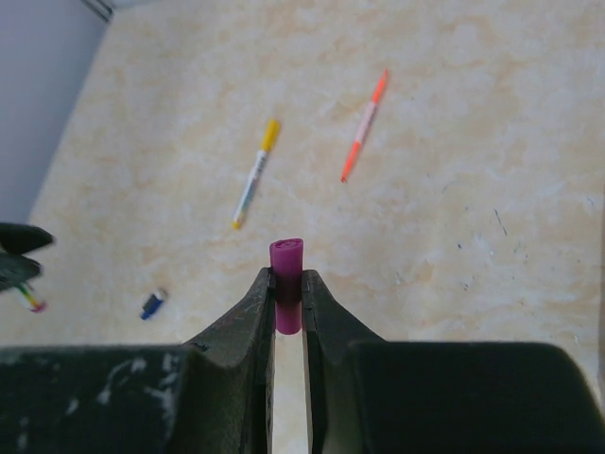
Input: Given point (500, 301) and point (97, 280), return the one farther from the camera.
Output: Point (97, 280).
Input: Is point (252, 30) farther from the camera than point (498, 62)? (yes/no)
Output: Yes.
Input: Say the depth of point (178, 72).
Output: 58.3 centimeters.
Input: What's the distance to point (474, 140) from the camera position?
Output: 34.6 centimeters.
